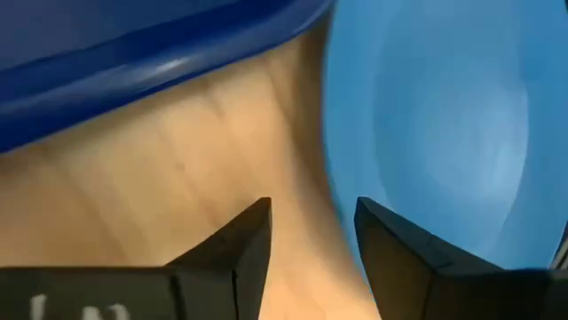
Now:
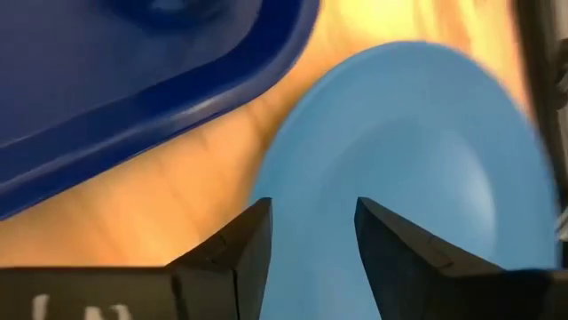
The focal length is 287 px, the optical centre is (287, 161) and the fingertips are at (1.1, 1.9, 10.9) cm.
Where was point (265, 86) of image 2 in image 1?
[283, 36]
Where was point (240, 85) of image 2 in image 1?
[251, 31]
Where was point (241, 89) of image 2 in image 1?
[252, 37]
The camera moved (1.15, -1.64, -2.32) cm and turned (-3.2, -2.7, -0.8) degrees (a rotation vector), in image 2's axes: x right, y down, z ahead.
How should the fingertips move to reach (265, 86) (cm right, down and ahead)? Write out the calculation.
Same point in image 1: (283, 36)
Lens distortion: small
Corrected for the turn = (283, 36) rotated by (3.2, 2.7, 0.8) degrees = (299, 16)
Shift in y = 16 - 86 = -70 px
Pixels from centre = 16 - 161 = -145 px
Depth = (focal length * move down - pixels from centre * move ahead) / shift = (287 * (-1.64) - (-145) * (-2.32)) / (-70) = (-470.68 - 336.4) / (-70) = -807.08 / (-70) = 11.5 cm
Right of the camera = (x - centre x) * depth / focal length = (265 - 287) * 11.5 / 287 = -0.9 cm
Down from the camera = (y - centre y) * depth / focal length = (86 - 161) * 11.5 / 287 = -3.0 cm
Offset = (right, down, depth) - fingertips = (-0.9, -3.0, 11.5) - (1.1, 1.9, 10.9) = (-2.0, -4.9, 0.6) cm
Between the fingers? no
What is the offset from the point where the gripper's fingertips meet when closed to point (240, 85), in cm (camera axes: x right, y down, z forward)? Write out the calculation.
Same point in image 1: (251, 31)
Lens distortion: small
Corrected for the turn = (251, 31) rotated by (3.2, 2.7, 0.8) degrees = (266, 11)
Shift in y = 11 - 85 = -74 px
Pixels from centre = 11 - 161 = -150 px
Depth = (focal length * move down - pixels from centre * move ahead) / shift = (287 * (-1.64) - (-150) * (-2.32)) / (-74) = (-470.68 - 348) / (-74) = -818.68 / (-74) = 11.1 cm
Right of the camera = (x - centre x) * depth / focal length = (240 - 287) * 11.1 / 287 = -1.8 cm
Down from the camera = (y - centre y) * depth / focal length = (85 - 161) * 11.1 / 287 = -2.9 cm
Offset = (right, down, depth) - fingertips = (-1.8, -2.9, 11.1) - (1.1, 1.9, 10.9) = (-2.9, -4.8, 0.2) cm
Between the fingers? no
